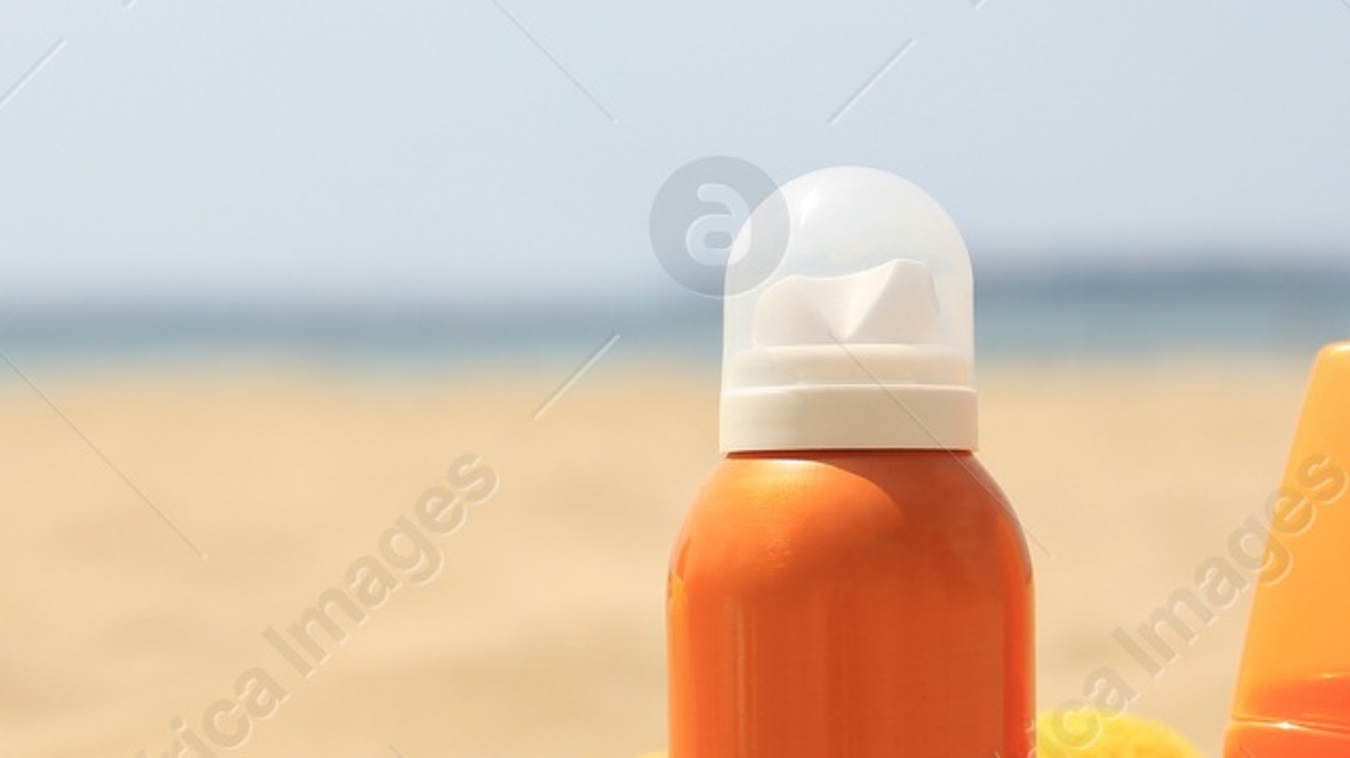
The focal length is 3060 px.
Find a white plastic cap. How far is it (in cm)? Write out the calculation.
Position in the image: (850, 319)
Edges: (841, 444), (852, 166)
Size in pixels = sqrt((852 - 841)^2 + (444 - 166)^2) = 278 px
Actual size ≈ 4.0 cm
Depth = focal length * actual size / size in pixels = 3060 * 4.0 / 278 = 44.0 cm
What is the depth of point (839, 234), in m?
0.45
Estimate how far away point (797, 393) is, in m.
0.44
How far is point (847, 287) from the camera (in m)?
0.44
